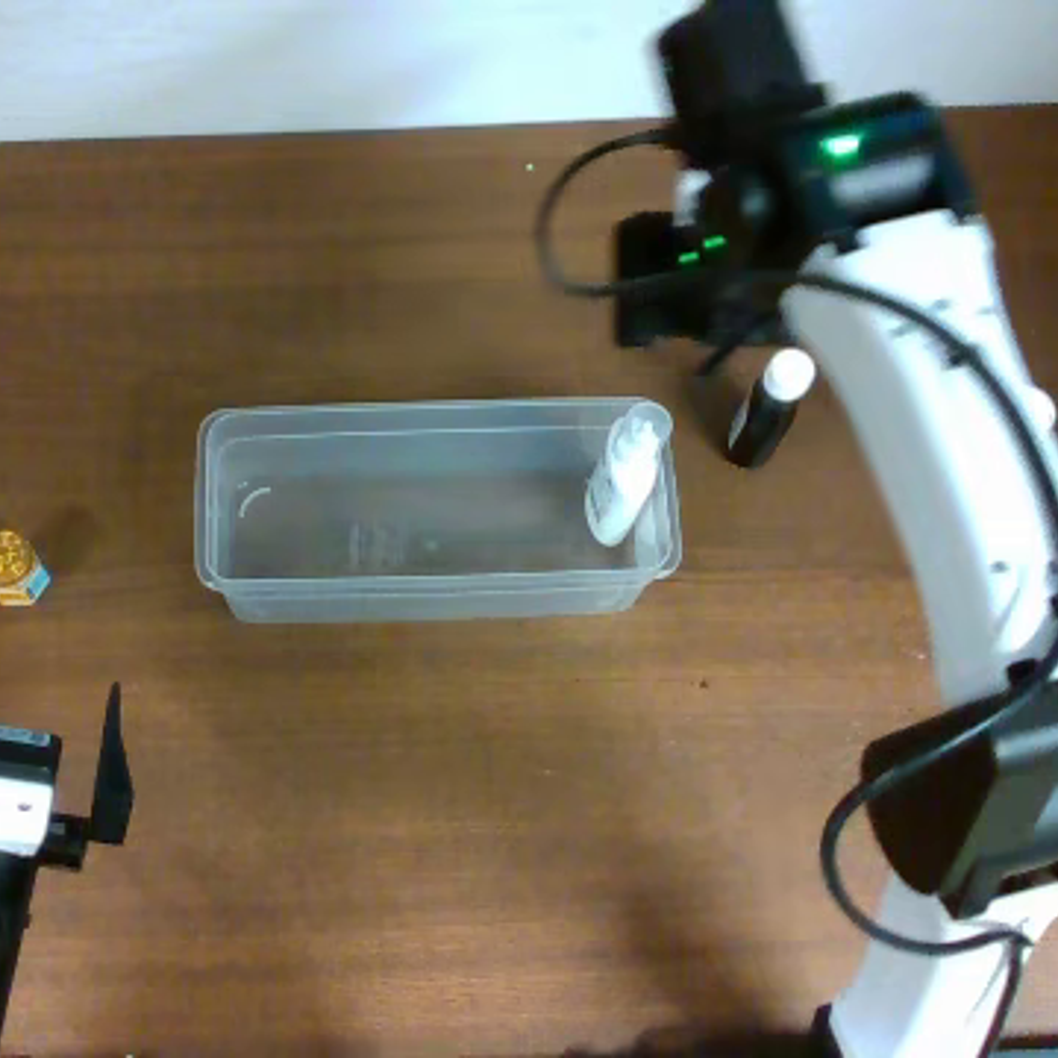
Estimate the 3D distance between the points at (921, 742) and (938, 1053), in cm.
23.0
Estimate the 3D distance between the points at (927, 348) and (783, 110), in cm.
14.4
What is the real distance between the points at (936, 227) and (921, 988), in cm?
32.9
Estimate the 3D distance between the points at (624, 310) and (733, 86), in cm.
16.7
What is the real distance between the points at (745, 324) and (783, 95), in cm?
14.3
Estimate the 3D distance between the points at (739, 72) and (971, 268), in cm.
14.1
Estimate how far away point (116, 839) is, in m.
0.762
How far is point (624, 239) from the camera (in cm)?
72.2
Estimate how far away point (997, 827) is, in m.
0.477
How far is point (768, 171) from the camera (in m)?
0.536
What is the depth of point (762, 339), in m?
0.703
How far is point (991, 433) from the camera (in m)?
0.481
